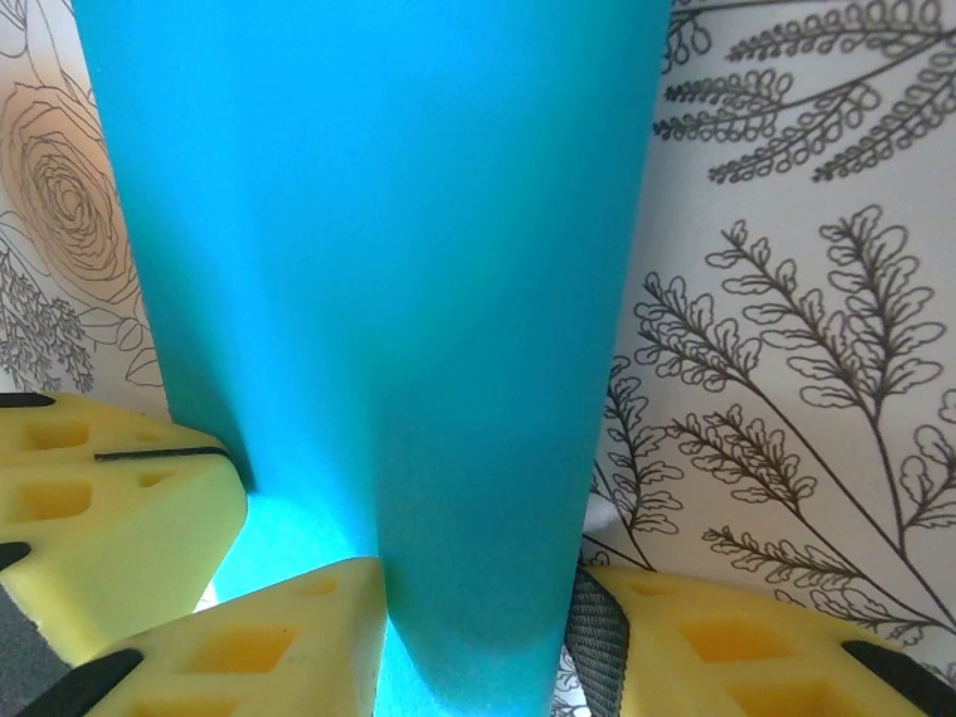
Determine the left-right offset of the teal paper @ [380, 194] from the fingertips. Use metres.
Estimate: 0.013 metres left.
